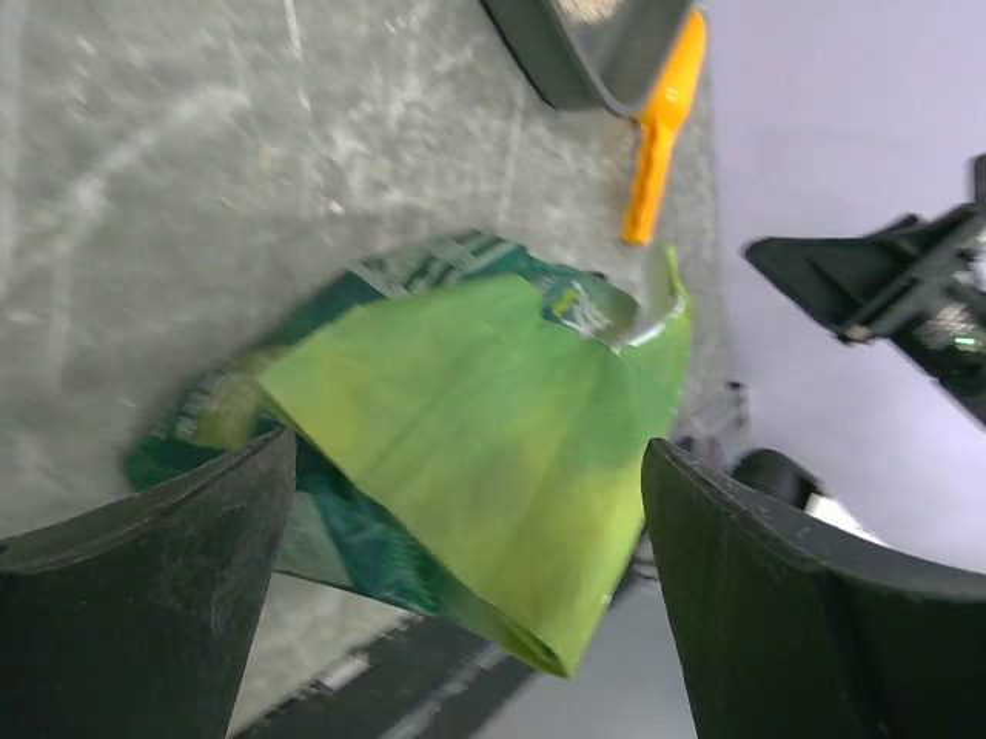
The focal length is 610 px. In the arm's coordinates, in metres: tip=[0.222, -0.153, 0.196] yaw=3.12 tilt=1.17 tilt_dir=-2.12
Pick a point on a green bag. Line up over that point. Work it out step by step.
Green bag: pixel (367, 542)
Spot straight below the gripper: (398, 438)
Error right in the picture ≈ 0.032 m (as if seen from straight overhead; perspective puts the point's pixel left of the landing spot)
Error up in the picture ≈ -0.043 m
Picture right, in the arm's axes = (cos(yaw), sin(yaw)) = (cos(3.12), sin(3.12)) = (-1.000, 0.022)
Picture up, in the arm's axes = (-sin(yaw), cos(yaw)) = (-0.022, -1.000)
Move = error right · picture right + error up · picture up = 0.032 · (-1.000, 0.022) + (-0.043) · (-0.022, -1.000) = (-0.031, 0.044) m
New position = tip + move = (0.222, -0.153) + (-0.031, 0.044) = (0.191, -0.109) m
Distance to move = √((-0.031)² + 0.044²) = 0.054 m
Lined up before moving (within 0.02 m)? 0.054 ≥ 0.02, so no
